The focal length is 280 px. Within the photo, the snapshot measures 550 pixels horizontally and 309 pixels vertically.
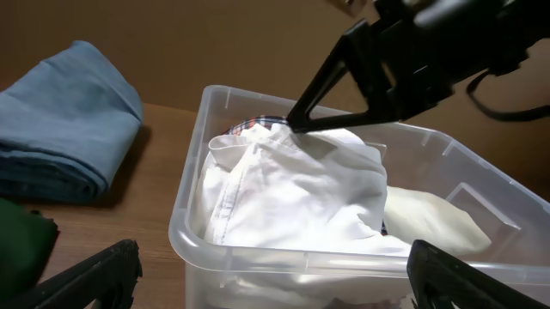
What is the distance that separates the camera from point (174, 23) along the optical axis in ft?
1.68

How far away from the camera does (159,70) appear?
55.4cm

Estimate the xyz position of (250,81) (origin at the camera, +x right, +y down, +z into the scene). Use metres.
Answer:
(-0.054, -0.154, 0.584)

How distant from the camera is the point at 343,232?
19.9 cm

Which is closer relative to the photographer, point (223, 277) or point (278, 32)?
point (223, 277)

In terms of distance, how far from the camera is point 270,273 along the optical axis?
14.8cm

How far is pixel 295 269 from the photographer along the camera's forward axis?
0.15 meters

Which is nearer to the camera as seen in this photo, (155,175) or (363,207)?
(363,207)

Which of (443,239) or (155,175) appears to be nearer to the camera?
(443,239)

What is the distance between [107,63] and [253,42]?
0.840ft

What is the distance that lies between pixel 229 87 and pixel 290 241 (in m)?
0.24

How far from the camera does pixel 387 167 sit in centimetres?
45.7

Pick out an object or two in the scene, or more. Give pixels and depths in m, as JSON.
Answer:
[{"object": "cream cloth", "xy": [430, 215], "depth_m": 0.361}, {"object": "folded blue cloth", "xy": [59, 129], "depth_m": 0.325}, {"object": "white shirt", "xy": [296, 184], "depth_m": 0.216}]

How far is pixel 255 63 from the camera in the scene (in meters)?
0.57

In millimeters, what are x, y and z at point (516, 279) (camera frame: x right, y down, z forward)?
(162, 84, 187)

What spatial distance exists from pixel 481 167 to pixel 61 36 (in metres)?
0.73

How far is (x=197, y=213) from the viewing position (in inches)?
7.09

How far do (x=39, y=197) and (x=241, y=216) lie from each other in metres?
0.26
